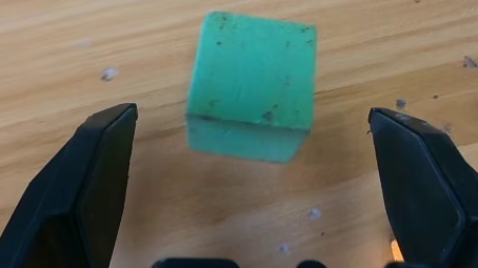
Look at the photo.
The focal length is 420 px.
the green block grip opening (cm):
3.7
